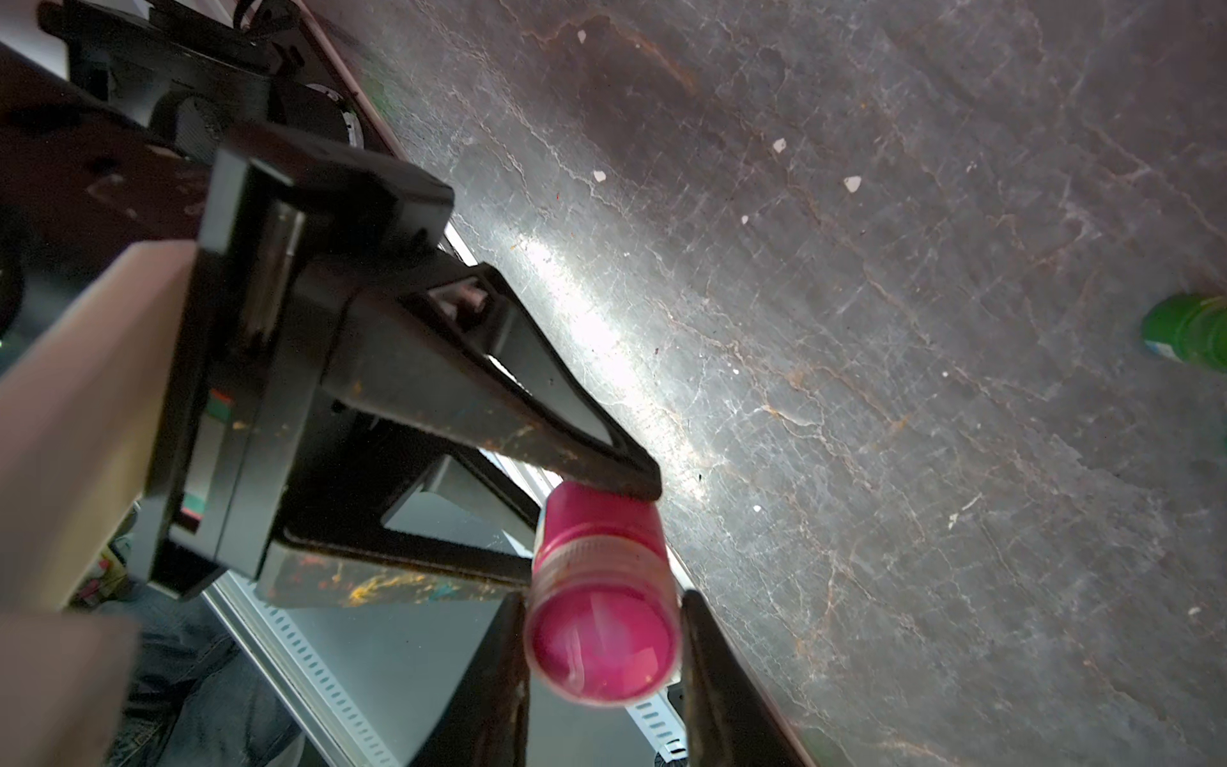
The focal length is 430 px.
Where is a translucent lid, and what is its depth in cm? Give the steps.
Pixel: (601, 644)
Edges: (526, 620), (679, 620)
Apparent span = 679 - 526 = 153 px
Actual span ≈ 3.1 cm
Depth = focal length * actual span / apparent span = 430 * 3.1 / 153 = 8.7 cm
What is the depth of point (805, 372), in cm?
29.3
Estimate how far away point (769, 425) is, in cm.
30.9
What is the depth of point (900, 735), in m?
0.342
